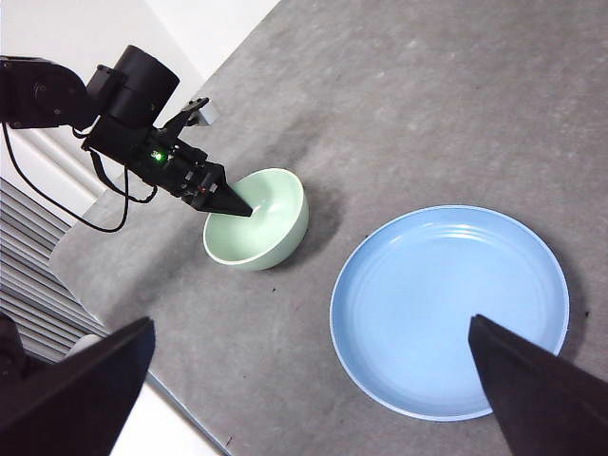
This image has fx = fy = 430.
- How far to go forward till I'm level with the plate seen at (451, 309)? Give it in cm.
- 22.3 centimetres.
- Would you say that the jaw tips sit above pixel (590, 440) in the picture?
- Yes.
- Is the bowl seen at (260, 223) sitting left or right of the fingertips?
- Left.
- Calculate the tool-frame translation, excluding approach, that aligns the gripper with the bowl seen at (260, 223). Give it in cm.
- 6.5 centimetres to the left; 12.2 centimetres down.
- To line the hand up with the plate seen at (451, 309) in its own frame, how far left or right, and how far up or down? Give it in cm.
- 12.3 centimetres to the right; 13.3 centimetres down.
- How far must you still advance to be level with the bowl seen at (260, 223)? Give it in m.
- 0.406 metres.
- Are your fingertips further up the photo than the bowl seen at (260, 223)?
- No.
